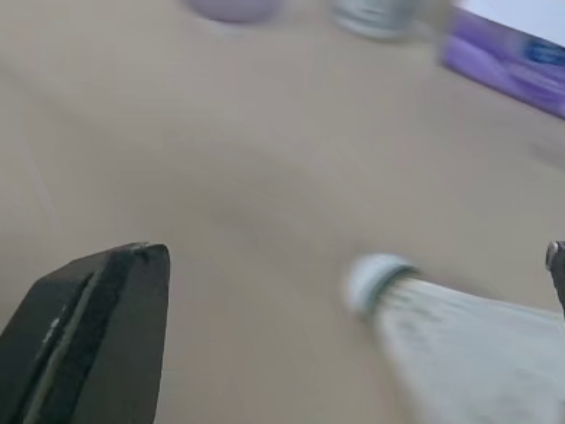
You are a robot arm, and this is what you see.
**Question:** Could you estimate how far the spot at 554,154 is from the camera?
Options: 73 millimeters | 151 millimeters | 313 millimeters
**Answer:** 313 millimeters

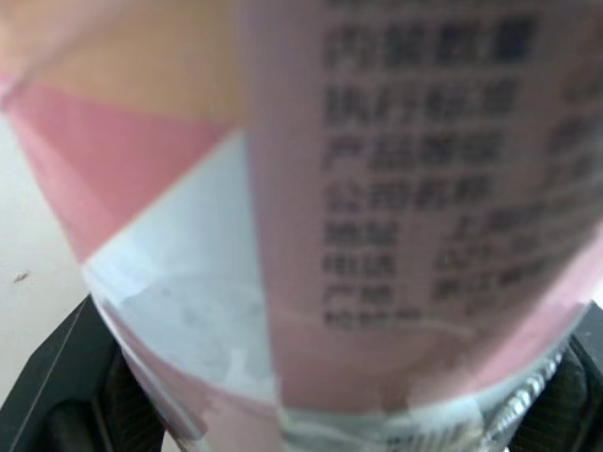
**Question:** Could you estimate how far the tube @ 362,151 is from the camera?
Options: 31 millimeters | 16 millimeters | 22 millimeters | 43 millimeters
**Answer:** 43 millimeters

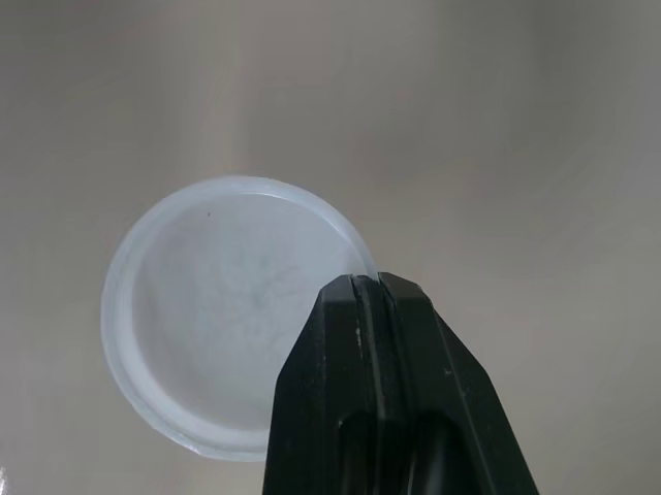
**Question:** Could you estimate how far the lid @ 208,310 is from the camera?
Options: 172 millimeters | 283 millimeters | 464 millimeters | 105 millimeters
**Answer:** 105 millimeters

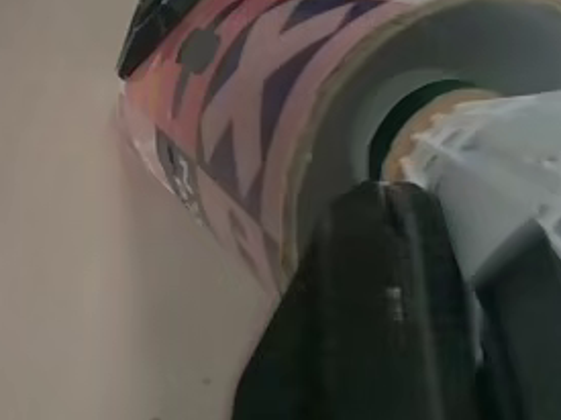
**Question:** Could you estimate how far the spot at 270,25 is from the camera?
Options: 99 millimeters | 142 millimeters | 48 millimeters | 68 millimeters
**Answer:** 142 millimeters

